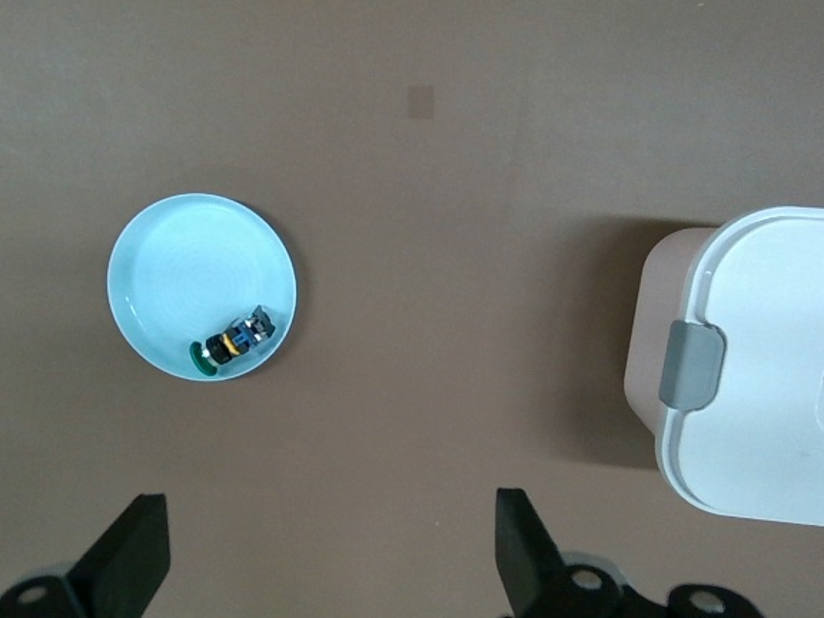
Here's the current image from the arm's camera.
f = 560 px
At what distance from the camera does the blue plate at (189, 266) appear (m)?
That's 0.547 m.
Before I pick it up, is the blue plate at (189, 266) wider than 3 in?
yes
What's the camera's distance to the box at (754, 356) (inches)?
It's roughly 15.2 in from the lens.
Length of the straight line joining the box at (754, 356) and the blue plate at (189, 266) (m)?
Around 0.481 m, point to point.
